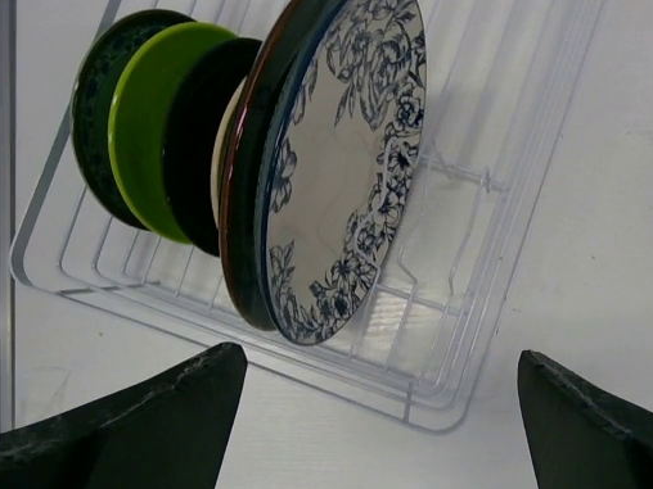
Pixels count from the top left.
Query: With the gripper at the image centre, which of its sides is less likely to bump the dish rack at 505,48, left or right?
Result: left
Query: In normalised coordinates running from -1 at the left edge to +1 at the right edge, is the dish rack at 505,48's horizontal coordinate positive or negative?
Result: positive
